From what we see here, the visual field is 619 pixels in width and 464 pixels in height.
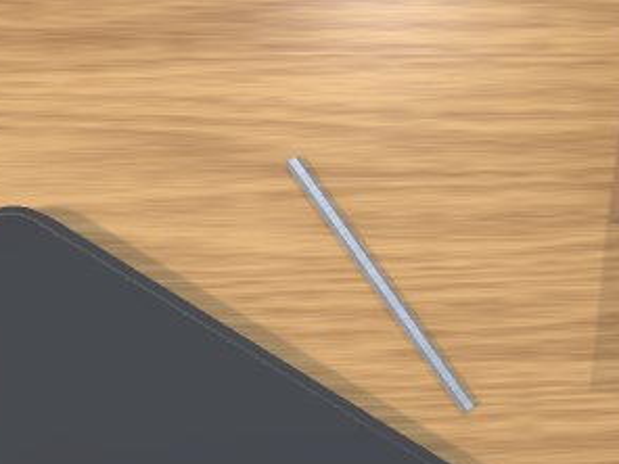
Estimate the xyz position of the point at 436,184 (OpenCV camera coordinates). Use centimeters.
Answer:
(2.7, -1.0, 14.6)

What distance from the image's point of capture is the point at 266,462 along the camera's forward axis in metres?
0.130

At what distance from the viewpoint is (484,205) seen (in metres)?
0.146

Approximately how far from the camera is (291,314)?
5.58 inches

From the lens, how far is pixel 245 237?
0.472 ft

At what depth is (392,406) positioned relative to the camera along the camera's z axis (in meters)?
0.140

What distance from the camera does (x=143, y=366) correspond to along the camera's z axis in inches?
5.19

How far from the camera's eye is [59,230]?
13.6cm

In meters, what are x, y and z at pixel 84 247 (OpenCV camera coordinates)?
(-0.043, 0.003, 0.135)

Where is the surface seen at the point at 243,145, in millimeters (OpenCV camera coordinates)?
(-14, -18, 146)

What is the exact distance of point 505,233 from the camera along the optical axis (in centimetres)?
14.5

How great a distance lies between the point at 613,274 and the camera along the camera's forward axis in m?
0.144
